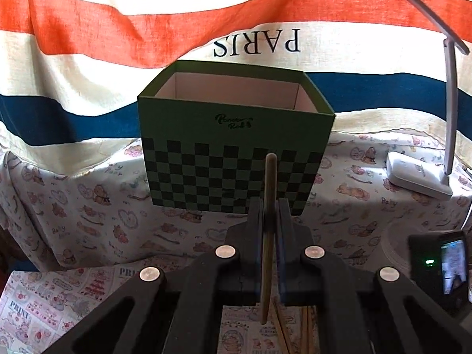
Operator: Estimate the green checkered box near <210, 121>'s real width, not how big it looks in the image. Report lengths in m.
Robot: 0.171
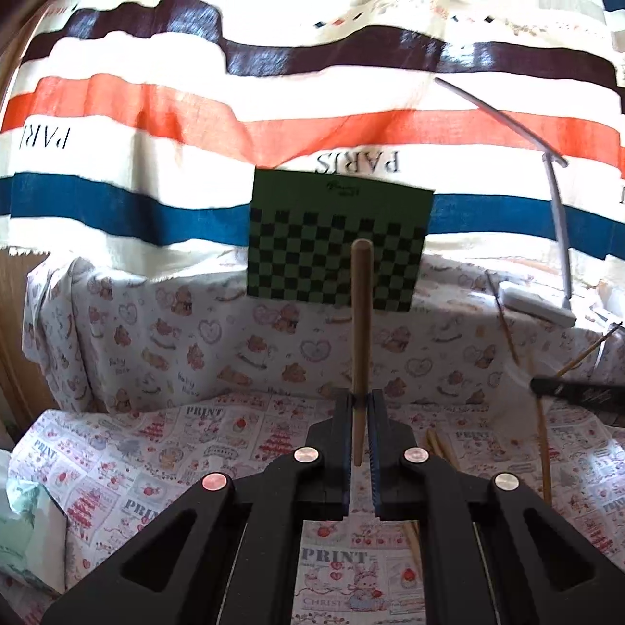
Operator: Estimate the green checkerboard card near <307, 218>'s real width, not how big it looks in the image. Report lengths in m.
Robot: 0.169
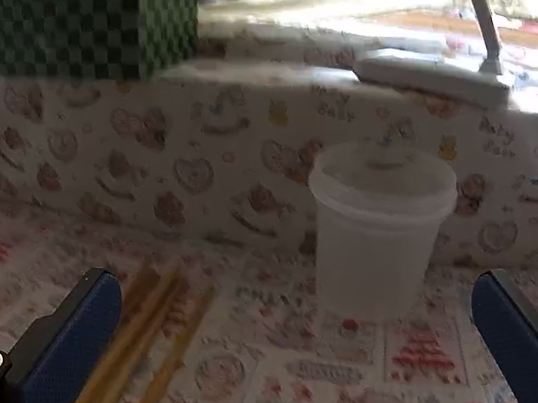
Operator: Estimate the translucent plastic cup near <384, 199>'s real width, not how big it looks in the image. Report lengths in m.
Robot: 0.075
